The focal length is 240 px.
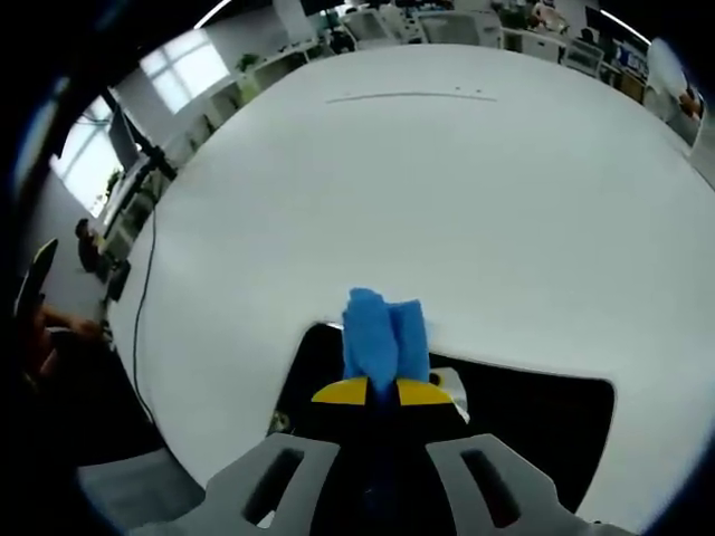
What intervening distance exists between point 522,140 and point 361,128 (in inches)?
8.00

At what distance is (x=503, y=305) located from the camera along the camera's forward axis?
134 millimetres

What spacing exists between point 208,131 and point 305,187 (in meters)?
4.990

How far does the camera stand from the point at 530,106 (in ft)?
0.769

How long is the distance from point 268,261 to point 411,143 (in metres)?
0.193

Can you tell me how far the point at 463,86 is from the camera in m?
0.291

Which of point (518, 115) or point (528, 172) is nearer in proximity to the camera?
point (528, 172)

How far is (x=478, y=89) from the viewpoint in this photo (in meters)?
0.277

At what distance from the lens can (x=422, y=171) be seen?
204 millimetres

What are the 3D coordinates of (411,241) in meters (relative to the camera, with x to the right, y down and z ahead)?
(0.031, -0.024, 0.172)

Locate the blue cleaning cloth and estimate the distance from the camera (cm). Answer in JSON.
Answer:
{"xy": [382, 332], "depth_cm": 11.0}

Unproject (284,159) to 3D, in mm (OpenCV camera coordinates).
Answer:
(-117, -156, 279)

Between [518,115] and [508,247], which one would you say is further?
[518,115]

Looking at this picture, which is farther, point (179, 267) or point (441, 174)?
point (179, 267)

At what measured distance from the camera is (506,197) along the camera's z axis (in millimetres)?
170

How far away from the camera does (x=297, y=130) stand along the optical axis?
0.319 meters

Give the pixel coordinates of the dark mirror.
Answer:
[525,419]

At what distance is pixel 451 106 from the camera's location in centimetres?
25.7

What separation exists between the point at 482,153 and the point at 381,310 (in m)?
0.198
